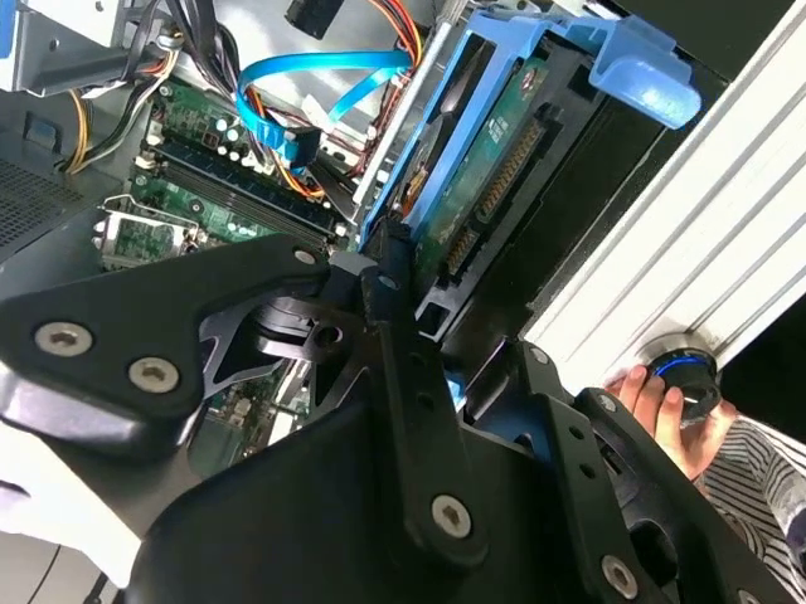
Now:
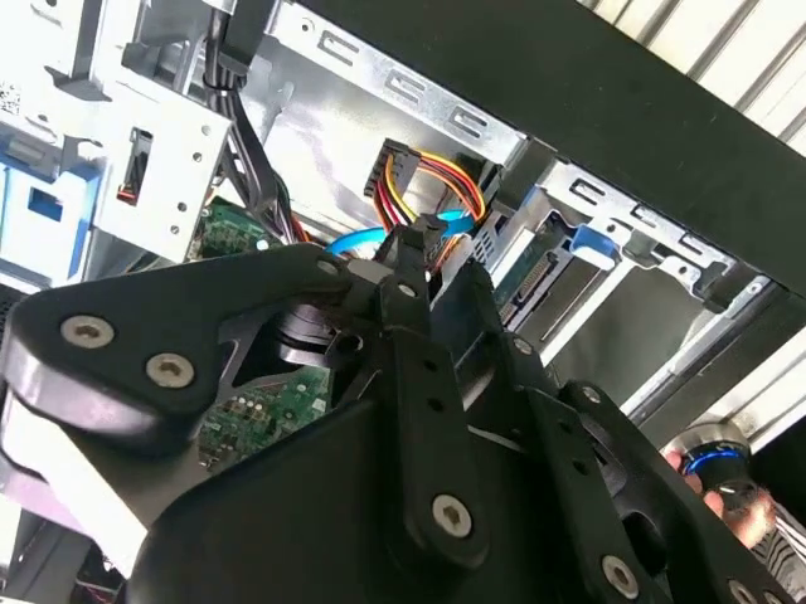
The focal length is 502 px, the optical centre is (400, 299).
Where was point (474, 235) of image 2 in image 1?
[412, 77]
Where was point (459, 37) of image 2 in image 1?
out of view
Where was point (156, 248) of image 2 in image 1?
[84, 29]
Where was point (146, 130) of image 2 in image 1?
out of view
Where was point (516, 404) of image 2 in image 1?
on the gripper
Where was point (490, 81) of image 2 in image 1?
out of view
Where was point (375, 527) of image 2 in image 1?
on the gripper
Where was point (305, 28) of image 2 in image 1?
out of view
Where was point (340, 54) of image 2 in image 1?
out of view
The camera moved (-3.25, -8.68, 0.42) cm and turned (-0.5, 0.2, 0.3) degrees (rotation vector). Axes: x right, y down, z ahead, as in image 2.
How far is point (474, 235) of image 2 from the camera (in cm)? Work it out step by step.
Same point in image 1: (412, 77)
Lens distortion: small
Without the rotation = (412, 77) rotated by (0.5, -0.2, -0.3) degrees = (409, 72)
Parallax in y = 72 - 235 = -163 px
Pixels from centre = 72 - 299 = -227 px
Depth = (focal length * move down - pixels from centre * move ahead) / parallax = (502 * (-8.68) - (-227) * 0.42) / (-163) = (-4357.36 - (-95.34)) / (-163) = -4262.02 / (-163) = 26.1 cm
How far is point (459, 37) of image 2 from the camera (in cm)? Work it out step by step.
Same point in image 1: out of view, so can't triangulate
Estimated depth ≈ 13.8 cm
